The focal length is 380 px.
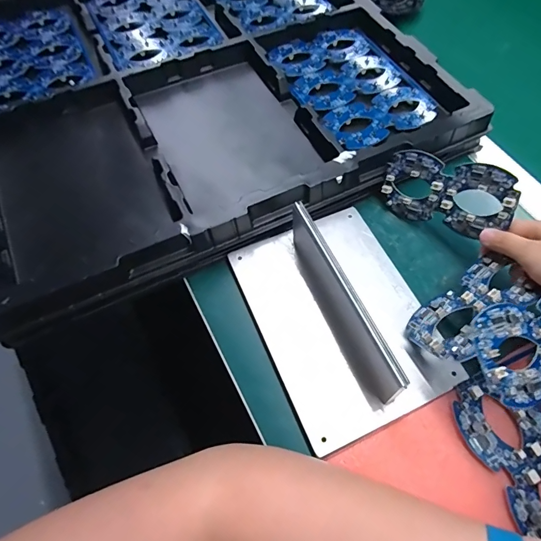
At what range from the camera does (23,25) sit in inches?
22.01

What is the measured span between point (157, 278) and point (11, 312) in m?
0.113

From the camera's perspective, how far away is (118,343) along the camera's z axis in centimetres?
64.3

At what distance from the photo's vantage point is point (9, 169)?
1.420 ft

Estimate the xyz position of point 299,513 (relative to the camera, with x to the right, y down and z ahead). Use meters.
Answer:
(0.018, 0.145, 0.220)

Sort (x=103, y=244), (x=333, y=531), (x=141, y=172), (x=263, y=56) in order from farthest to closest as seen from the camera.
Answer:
(x=263, y=56)
(x=141, y=172)
(x=103, y=244)
(x=333, y=531)

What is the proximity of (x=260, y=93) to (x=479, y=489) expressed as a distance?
45.9 centimetres

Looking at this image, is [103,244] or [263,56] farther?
[263,56]

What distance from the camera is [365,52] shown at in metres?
0.499

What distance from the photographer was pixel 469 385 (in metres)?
0.288

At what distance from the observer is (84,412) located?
0.630 m

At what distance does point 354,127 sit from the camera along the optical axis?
432mm

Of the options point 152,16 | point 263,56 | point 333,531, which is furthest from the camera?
point 152,16

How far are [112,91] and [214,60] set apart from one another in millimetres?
127

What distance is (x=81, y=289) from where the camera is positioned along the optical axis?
0.333m

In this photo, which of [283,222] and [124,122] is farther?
[124,122]

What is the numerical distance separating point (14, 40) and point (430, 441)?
0.678 metres

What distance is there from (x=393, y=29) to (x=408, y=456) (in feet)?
1.622

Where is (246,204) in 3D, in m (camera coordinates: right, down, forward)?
(-0.021, -0.059, 0.358)

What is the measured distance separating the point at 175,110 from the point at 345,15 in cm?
26.4

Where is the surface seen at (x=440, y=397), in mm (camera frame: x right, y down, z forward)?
(137, 102, 291)

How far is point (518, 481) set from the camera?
25.0cm
